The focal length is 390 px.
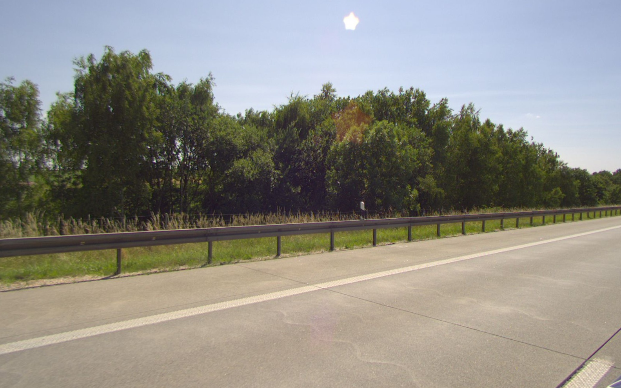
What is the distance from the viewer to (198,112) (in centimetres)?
2575

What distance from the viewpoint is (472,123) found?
161 feet

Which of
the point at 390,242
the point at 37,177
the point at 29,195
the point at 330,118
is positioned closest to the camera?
the point at 390,242

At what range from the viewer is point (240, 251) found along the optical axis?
10491mm

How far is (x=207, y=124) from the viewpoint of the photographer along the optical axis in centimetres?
2632

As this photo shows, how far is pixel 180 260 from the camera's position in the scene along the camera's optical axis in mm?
9285

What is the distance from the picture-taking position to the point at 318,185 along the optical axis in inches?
1100

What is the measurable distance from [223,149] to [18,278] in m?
20.9

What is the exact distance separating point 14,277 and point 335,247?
801cm

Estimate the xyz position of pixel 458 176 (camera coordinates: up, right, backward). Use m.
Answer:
(2.09, 18.98, -49.86)

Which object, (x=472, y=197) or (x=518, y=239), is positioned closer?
(x=518, y=239)

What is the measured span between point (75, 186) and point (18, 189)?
3400 millimetres

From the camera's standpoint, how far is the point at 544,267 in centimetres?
841

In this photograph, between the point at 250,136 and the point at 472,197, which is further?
the point at 472,197

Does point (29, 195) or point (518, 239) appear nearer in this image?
point (518, 239)

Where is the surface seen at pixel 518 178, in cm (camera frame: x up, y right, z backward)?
(190, 2749, -5181)

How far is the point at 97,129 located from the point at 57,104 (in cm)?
525

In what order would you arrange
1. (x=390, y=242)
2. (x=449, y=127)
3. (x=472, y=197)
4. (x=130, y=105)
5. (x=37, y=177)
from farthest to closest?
(x=449, y=127), (x=472, y=197), (x=37, y=177), (x=130, y=105), (x=390, y=242)

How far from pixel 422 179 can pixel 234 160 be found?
60.8ft

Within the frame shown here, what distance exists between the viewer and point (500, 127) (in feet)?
174

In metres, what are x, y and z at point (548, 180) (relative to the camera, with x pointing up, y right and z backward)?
(2.13, 39.74, -65.36)

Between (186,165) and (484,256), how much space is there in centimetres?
3000

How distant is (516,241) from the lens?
43.2ft
